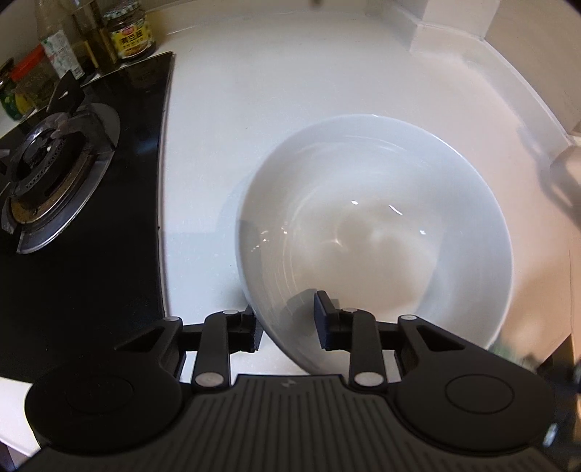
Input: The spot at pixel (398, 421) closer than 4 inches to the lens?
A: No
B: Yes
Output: B
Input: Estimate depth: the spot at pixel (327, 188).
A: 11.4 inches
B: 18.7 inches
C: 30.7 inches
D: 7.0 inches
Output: D
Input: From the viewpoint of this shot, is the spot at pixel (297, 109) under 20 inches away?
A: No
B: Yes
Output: B
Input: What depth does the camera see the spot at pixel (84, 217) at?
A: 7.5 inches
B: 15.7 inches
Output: A
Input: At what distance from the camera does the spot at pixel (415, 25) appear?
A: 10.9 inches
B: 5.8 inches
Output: A
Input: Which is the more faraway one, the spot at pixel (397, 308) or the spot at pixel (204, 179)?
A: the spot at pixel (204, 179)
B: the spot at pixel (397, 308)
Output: A
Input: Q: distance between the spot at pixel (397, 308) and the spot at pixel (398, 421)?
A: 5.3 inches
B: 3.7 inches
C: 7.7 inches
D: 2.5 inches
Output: A
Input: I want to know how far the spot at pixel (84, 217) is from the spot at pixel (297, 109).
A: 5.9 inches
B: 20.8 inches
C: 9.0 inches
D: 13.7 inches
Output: C
